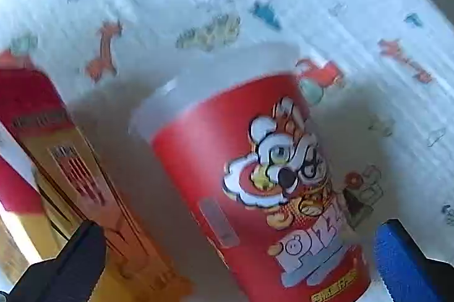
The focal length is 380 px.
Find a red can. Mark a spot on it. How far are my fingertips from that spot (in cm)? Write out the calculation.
Where the fingertips would meet: pixel (240, 227), depth ≈ 12.9 cm
Red can: pixel (240, 149), depth ≈ 14.7 cm
Ahead = object depth − fingertip depth = 14.7 − 12.9 = 1.8 cm
Right of the fingertips ≈ 0.0 cm
Down from the fingertips ≈ -2.6 cm
Total distance = √(ahead² + right² + down²) = √(1.8² + 0.0² + (-2.6)²) = 3.2 cm
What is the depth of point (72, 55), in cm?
24.1
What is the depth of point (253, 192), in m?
0.145
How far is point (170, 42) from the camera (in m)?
0.255
